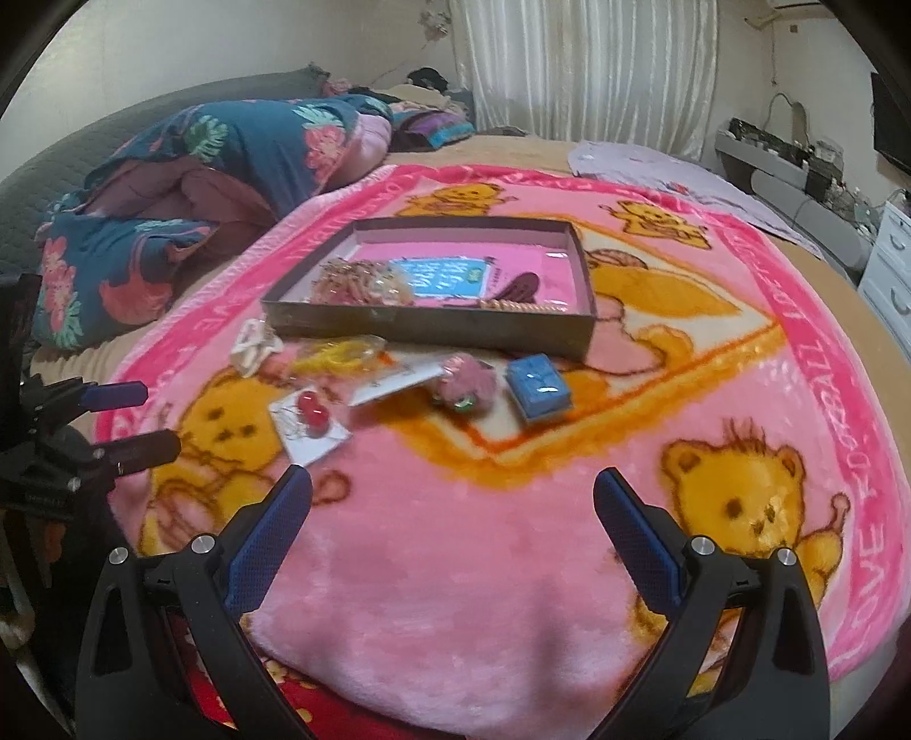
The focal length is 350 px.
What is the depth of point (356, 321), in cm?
28.5
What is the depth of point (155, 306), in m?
0.417
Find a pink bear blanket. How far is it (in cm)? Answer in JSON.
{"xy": [454, 587], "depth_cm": 15.2}
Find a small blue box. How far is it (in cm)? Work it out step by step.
Location: (539, 389)
Edges: (515, 398), (561, 376)
Size in pixels = sqrt((561 - 515)^2 + (398 - 376)^2) = 51 px
Physical size ≈ 3.3 cm
Distance from the camera = focal length * physical size / size in pixels = 350 * 3.3 / 51 = 22.6 cm
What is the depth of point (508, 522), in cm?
17.2
